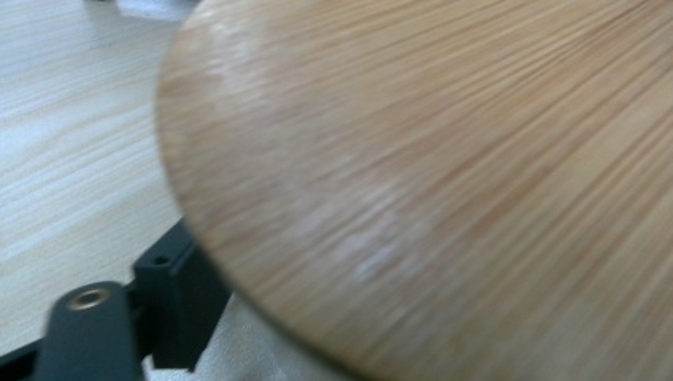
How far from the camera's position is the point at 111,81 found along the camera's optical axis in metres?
0.17

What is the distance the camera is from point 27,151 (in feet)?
0.47

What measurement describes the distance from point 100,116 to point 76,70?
0.129ft

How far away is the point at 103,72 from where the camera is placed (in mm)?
172

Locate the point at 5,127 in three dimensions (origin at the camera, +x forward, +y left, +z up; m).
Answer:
(0.149, 0.144, 0.027)

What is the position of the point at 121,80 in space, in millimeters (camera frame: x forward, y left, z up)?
(169, 106, 55)

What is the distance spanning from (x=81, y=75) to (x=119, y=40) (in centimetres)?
3.1

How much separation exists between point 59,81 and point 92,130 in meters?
0.04

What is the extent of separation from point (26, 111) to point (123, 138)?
0.05 m

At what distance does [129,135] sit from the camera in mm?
150

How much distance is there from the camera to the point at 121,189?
135mm

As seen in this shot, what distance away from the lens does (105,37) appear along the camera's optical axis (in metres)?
0.19

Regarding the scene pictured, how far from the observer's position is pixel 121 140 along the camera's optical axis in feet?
0.49

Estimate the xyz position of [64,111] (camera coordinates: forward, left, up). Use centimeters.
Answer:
(15.5, 12.4, 3.6)

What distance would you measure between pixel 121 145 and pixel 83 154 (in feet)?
0.05

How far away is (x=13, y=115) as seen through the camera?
0.15 m

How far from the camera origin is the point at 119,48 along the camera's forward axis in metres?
0.18
